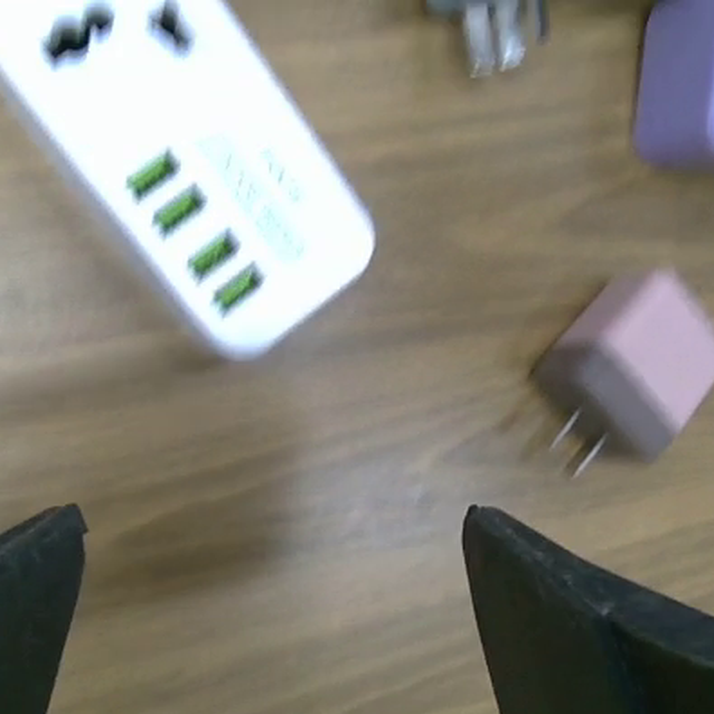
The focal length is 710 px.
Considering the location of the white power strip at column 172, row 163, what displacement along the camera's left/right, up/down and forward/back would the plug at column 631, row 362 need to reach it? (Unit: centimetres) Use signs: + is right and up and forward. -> -12.3, 3.9, -4.3
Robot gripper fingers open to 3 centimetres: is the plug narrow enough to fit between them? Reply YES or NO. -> NO.
